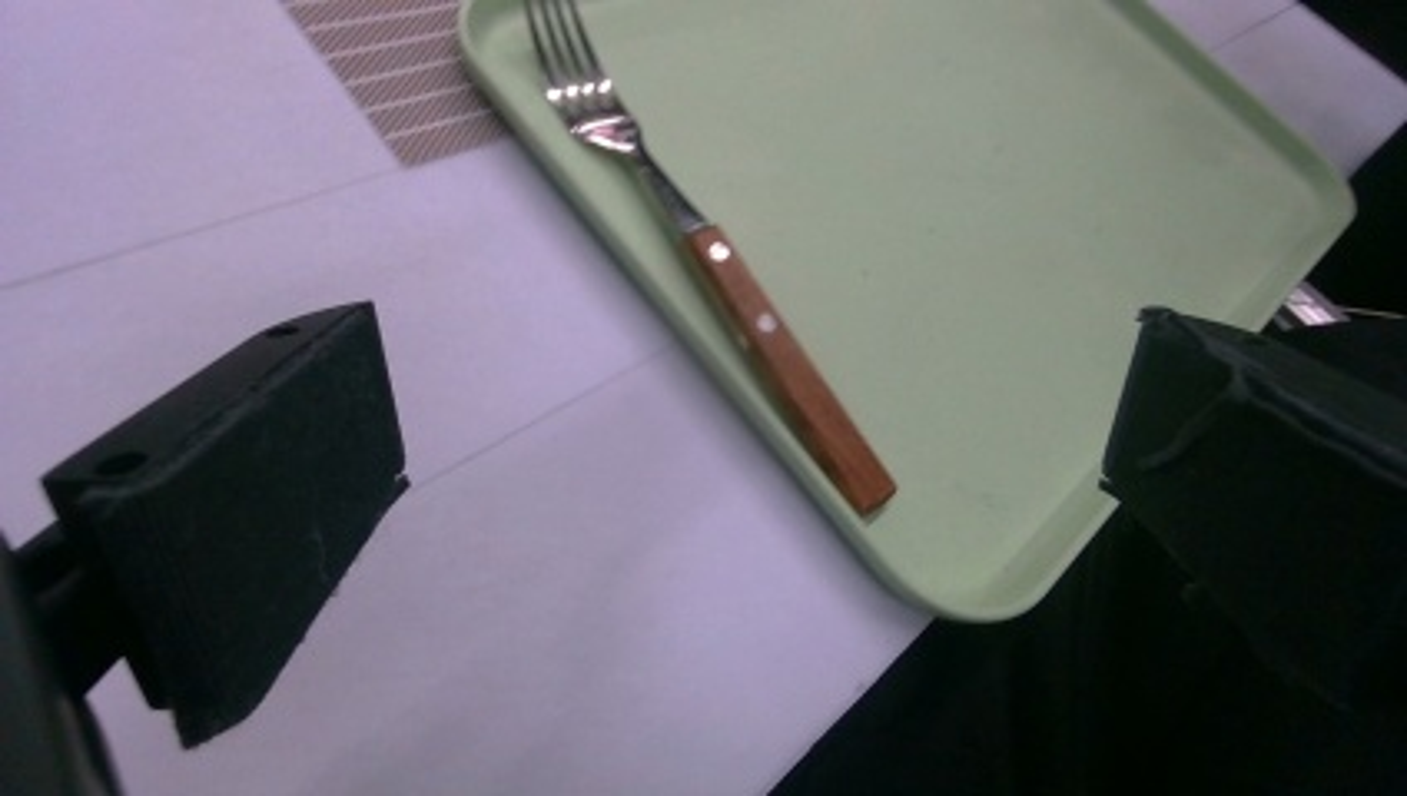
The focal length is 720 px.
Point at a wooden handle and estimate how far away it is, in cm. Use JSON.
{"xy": [814, 409], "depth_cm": 20.8}
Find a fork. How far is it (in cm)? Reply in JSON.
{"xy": [582, 97], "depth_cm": 25.1}
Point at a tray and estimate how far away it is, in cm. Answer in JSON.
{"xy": [990, 174], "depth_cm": 30.3}
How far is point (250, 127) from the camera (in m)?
0.210
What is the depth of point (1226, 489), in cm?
7.0
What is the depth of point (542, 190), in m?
0.232
